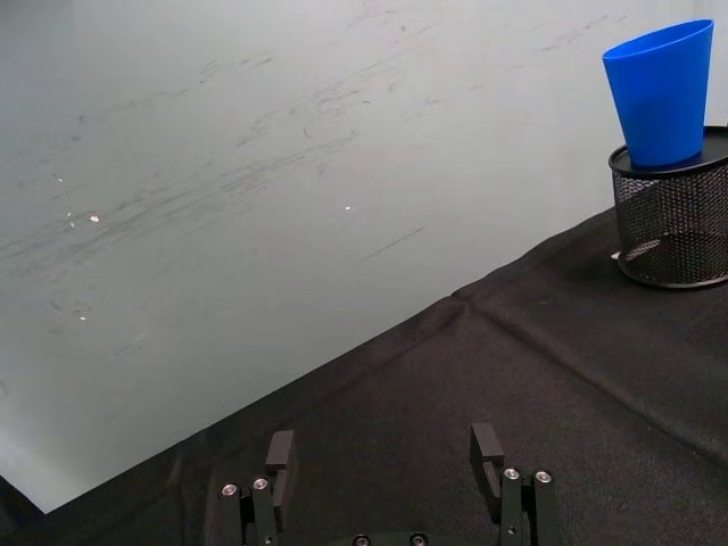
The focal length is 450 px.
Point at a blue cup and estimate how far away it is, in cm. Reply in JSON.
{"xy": [658, 68], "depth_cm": 28.1}
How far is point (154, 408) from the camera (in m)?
0.683
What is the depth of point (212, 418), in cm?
72.2
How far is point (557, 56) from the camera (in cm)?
74.4
